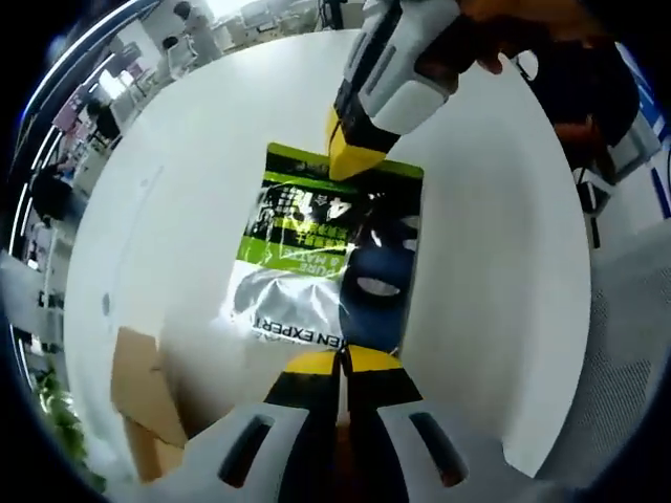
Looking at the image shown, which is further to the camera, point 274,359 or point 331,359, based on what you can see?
point 274,359

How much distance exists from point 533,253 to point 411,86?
15.8 centimetres

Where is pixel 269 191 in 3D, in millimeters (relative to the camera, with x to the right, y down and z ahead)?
(-56, -45, 158)

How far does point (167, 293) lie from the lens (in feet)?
0.55

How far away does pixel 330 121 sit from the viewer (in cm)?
12.8

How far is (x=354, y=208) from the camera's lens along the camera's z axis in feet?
0.50

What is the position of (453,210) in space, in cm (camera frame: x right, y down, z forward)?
(8.4, -3.0, 15.2)

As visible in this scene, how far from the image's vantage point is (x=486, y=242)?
140 mm

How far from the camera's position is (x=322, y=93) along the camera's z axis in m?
0.22

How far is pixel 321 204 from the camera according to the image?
0.15 metres

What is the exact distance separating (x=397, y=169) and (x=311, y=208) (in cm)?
6.8

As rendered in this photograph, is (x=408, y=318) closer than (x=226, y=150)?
Yes

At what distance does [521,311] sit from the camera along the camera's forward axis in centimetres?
12.0

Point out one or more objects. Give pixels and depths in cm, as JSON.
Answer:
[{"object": "green-and-black packet", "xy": [325, 262], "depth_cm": 14.6}]

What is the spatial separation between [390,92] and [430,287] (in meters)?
0.12

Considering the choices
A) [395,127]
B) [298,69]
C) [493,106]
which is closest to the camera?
[395,127]

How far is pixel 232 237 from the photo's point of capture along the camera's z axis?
17.4cm

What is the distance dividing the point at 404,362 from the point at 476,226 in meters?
0.11
